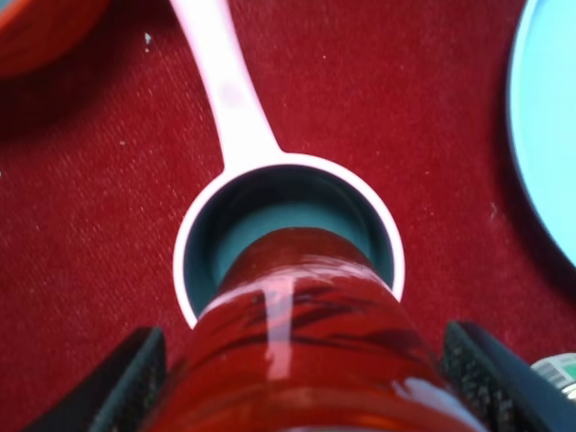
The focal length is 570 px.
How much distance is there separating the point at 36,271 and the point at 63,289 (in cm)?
1.5

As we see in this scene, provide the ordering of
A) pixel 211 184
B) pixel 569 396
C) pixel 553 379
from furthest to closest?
pixel 553 379, pixel 211 184, pixel 569 396

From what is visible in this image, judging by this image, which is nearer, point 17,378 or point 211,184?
point 211,184

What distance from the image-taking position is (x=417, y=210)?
26.7 cm

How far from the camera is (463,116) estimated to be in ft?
0.859

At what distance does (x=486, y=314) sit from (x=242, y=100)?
0.496ft

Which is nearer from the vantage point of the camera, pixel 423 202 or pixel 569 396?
pixel 569 396

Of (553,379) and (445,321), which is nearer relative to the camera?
(553,379)

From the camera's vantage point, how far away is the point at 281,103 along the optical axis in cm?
26.2

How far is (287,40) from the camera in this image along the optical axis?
25.9cm

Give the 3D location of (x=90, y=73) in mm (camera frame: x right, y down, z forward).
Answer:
(-89, -65, 263)

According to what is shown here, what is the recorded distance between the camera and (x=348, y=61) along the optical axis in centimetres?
26.0

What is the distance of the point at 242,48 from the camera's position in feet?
0.853

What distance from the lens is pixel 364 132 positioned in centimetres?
26.3

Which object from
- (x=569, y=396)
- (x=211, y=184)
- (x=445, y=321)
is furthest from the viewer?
(x=445, y=321)

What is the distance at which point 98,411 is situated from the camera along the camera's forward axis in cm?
8.1

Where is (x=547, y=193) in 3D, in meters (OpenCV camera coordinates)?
(0.111, -0.010, 0.248)

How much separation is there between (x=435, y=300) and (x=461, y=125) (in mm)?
82

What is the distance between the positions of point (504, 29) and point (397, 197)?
8.7 centimetres

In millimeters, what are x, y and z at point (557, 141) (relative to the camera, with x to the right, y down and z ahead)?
(116, -32, 251)

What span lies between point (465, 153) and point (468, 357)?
0.173m

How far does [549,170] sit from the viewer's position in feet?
0.825

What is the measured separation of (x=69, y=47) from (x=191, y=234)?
4.30 inches
